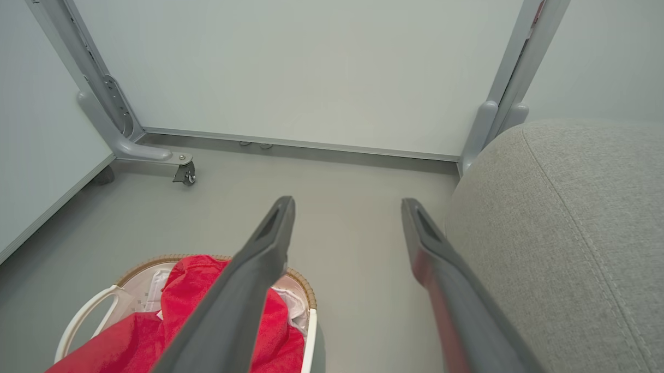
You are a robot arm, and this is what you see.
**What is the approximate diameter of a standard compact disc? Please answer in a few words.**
About 12 centimetres

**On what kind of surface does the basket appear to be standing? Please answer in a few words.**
A smooth grey floor

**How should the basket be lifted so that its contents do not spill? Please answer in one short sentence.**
Grasp it securely by its handle or rim and keep it upright while lifting.

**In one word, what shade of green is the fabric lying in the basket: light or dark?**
Red

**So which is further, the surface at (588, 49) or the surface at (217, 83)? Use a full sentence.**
Comparing how far the surface at (588, 49) and the surface at (217, 83) are from the camera, the farther is the surface at (217, 83).

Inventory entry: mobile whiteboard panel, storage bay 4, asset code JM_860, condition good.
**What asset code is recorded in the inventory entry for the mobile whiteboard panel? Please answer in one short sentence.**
The recorded asset code is JM_860.

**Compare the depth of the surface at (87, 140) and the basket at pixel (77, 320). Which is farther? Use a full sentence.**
Comparing the surface at (87, 140) with the basket at pixel (77, 320), the object at greater depth is the surface at (87, 140).

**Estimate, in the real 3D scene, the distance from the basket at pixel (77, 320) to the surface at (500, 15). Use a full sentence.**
The distance of the basket at pixel (77, 320) from the surface at (500, 15) is about 32.1 inches.

